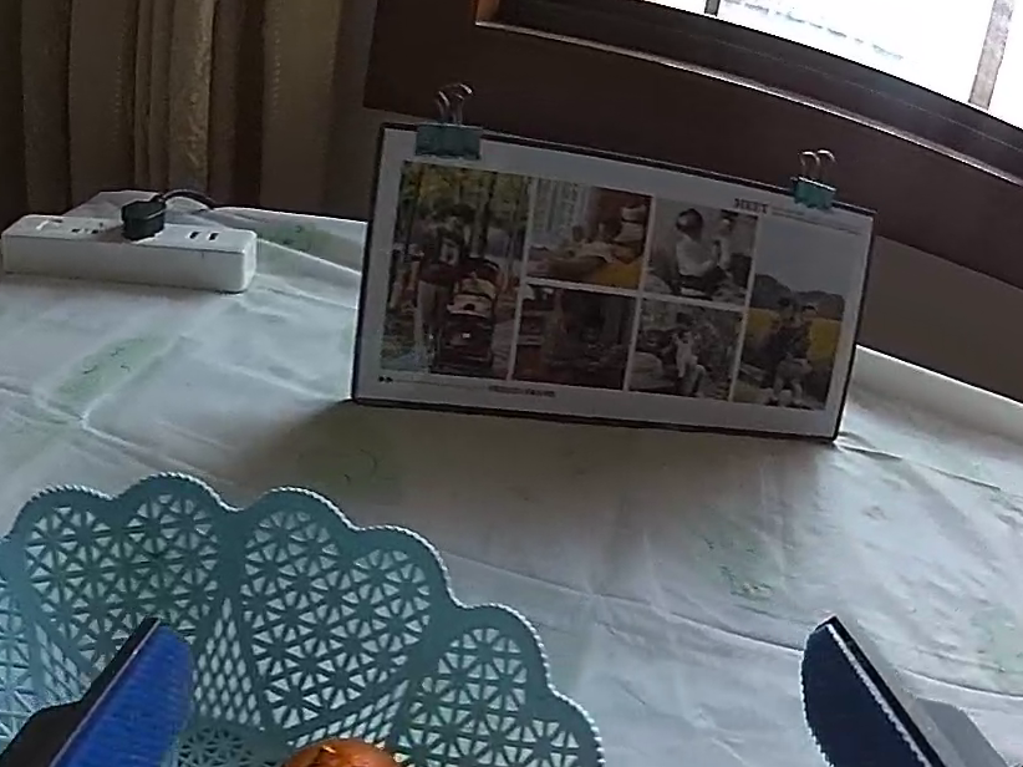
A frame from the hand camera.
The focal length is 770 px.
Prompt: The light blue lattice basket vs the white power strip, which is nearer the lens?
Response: It's the light blue lattice basket.

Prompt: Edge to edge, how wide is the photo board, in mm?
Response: Approximately 139 mm.

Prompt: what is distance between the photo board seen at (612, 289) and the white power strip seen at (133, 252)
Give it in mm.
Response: Somewhere around 310 mm.

